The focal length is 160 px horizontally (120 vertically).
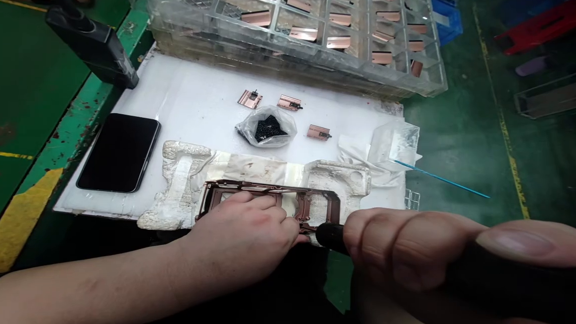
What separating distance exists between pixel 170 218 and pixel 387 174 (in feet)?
1.333

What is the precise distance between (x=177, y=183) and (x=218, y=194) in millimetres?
66

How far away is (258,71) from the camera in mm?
362

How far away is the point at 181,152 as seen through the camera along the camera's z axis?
0.694 ft

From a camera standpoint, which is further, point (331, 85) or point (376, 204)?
point (331, 85)

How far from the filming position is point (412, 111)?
189.1cm

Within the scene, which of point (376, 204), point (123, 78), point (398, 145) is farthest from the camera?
point (398, 145)

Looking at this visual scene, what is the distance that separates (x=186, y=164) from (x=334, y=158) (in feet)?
0.916

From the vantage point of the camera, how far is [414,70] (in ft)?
1.252

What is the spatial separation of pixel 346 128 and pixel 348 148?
6.0cm

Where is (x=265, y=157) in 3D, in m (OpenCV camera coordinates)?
(-0.042, -0.010, 0.287)

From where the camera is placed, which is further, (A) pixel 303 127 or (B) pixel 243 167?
(A) pixel 303 127

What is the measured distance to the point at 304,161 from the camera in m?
0.321

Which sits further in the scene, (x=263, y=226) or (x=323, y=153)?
(x=323, y=153)

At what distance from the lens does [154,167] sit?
0.223 metres

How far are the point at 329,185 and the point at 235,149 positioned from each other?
7.20 inches

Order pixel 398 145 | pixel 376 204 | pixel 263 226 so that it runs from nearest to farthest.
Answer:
pixel 263 226 → pixel 376 204 → pixel 398 145

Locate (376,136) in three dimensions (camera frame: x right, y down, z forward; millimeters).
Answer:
(189, -72, 396)

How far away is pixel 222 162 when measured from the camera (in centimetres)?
24.6

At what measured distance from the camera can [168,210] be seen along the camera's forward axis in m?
0.199

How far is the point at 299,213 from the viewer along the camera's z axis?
0.244 m

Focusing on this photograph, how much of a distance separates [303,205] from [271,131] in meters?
0.184

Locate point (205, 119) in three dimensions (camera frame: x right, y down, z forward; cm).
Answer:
(-15.2, -10.5, 27.7)
